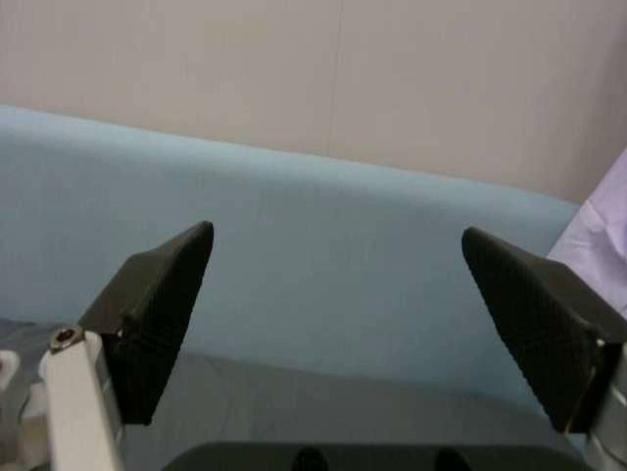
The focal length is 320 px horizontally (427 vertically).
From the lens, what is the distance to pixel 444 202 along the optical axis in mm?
357

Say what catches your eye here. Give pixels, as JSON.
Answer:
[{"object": "light blue backrest", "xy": [323, 255]}]
